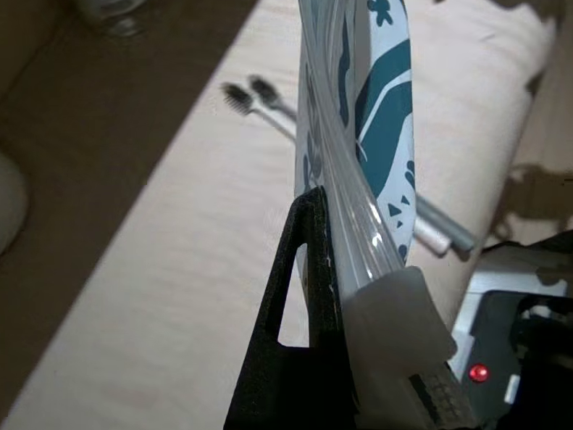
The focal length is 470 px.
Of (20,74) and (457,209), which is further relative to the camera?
(20,74)

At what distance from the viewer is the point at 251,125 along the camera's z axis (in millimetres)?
321

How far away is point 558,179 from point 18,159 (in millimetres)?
1103

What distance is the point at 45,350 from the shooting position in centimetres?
28.2

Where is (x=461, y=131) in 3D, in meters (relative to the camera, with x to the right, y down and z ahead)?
(0.111, -0.052, 0.297)

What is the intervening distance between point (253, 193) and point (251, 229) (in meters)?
0.024

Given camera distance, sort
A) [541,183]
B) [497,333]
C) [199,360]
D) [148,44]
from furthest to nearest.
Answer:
[541,183]
[497,333]
[148,44]
[199,360]

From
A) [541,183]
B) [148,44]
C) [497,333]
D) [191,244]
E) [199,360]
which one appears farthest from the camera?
[541,183]

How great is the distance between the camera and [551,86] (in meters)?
1.161

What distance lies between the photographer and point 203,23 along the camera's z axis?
1.190 feet

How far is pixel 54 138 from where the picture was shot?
0.342m

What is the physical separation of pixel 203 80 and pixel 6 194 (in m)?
0.151

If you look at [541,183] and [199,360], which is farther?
[541,183]

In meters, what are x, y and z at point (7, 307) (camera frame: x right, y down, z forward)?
(-0.176, 0.059, 0.296)

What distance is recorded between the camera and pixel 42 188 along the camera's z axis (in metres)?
0.327

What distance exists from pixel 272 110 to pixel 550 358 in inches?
26.72

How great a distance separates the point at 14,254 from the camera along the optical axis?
310 mm

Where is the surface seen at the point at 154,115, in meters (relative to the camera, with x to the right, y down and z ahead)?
(-0.093, -0.070, 0.336)

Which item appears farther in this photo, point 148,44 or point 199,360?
point 148,44

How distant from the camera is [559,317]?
79.6 cm

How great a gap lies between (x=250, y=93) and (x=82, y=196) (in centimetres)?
13.4

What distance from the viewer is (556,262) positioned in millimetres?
762
